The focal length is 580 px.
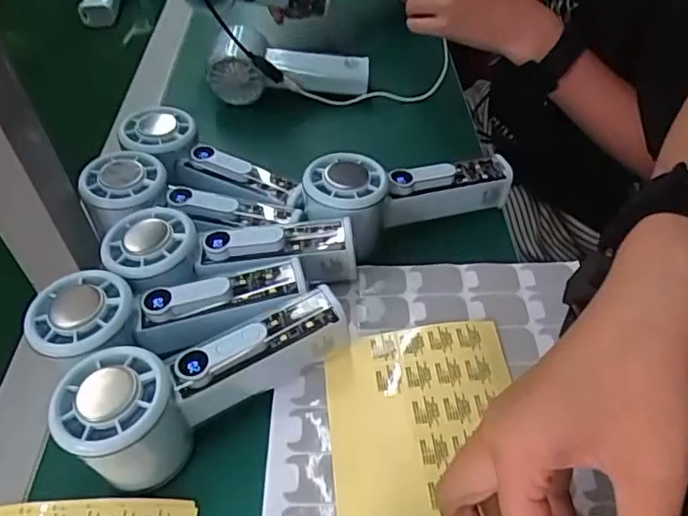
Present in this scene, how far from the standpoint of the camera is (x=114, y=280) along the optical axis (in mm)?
336

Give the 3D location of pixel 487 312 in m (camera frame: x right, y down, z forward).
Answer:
(0.091, 0.035, 0.369)

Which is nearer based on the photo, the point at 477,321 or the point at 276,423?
the point at 276,423

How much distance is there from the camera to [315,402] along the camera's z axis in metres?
0.33

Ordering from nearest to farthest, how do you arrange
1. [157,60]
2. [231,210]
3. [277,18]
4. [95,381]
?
[95,381], [231,210], [277,18], [157,60]

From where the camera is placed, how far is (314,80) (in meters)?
0.54

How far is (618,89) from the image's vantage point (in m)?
0.51

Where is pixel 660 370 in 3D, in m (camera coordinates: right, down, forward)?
(0.112, 0.040, 0.205)

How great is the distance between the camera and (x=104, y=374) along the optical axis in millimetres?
286

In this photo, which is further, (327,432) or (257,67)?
(257,67)

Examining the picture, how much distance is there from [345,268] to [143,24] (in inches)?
23.63

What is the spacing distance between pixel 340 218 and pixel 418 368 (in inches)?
4.20

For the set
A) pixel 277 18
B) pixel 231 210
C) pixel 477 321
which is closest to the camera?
pixel 477 321

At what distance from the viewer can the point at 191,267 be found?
1.168 feet

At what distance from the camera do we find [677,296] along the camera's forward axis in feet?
0.69

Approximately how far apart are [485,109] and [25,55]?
68.4 centimetres

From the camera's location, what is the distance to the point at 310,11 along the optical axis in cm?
61.6

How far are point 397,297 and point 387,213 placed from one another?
67 mm

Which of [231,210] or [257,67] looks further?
[257,67]

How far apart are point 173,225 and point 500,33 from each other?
1.037 ft

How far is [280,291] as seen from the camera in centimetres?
34.0

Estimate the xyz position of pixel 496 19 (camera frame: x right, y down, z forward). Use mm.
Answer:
(126, -197, 480)

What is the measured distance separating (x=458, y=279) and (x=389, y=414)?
11.2cm
